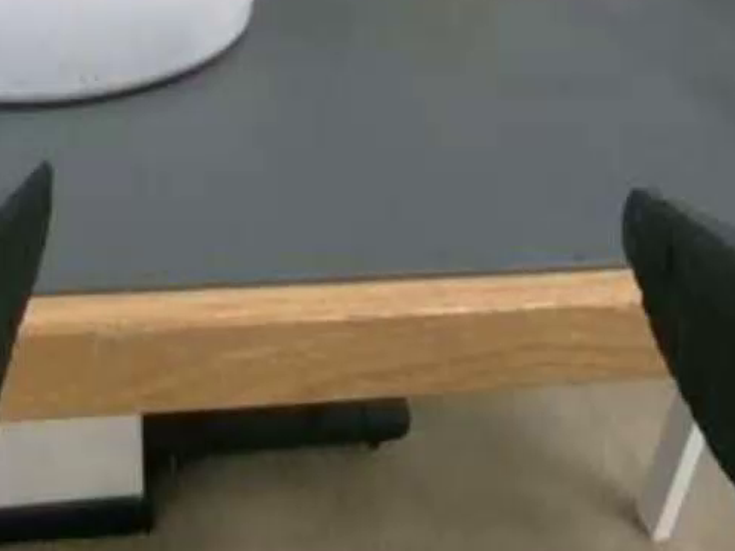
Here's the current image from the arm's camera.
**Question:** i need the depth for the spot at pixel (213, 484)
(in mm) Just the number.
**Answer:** 1190

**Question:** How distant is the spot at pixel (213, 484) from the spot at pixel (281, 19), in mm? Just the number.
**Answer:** 927

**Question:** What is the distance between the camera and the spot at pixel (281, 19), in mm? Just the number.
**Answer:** 354

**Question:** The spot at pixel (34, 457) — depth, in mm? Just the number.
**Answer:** 1041

